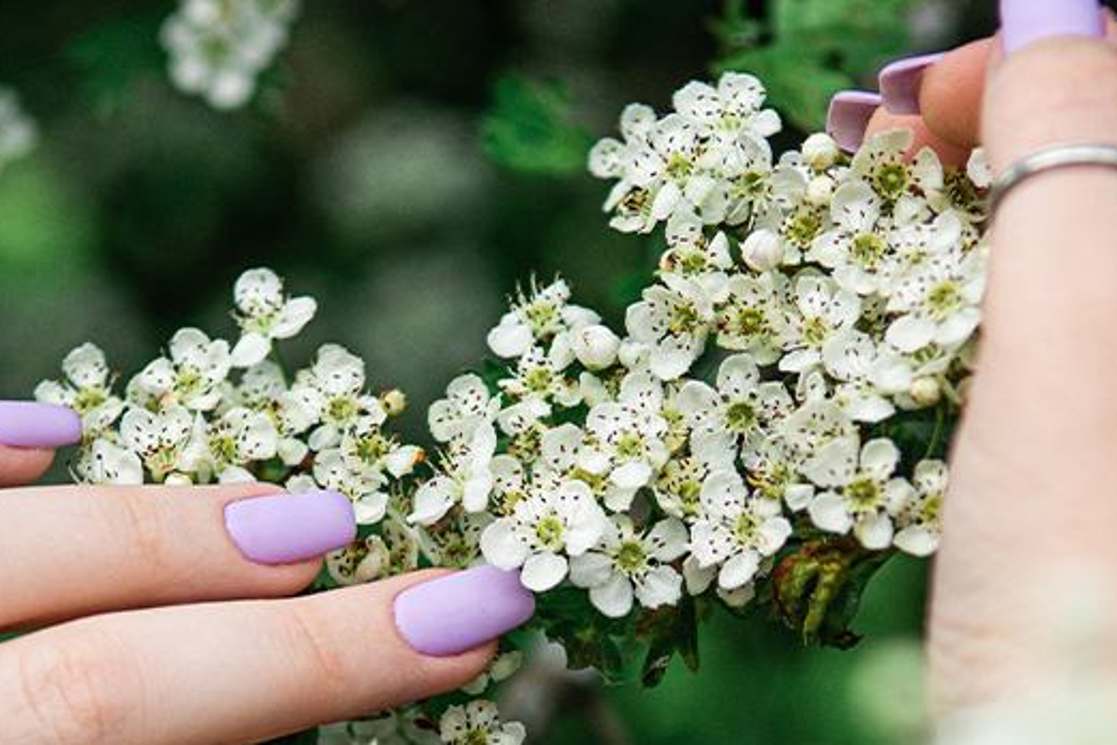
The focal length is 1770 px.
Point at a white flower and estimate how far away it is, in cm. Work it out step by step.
Pixel: (546, 531)
Edge pixels: (495, 566), (593, 495)
Span in pixels = sqrt((593 - 495)**2 + (566 - 495)**2) = 121 px
Actual span ~ 1.5 cm
Depth = focal length * actual span / span in pixels = 1770 * 1.5 / 121 = 21.9 cm
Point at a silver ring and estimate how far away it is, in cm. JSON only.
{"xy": [1085, 161], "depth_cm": 19.6}
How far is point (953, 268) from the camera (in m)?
0.21
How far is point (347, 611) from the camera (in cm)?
21.9
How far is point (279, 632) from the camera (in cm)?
21.4
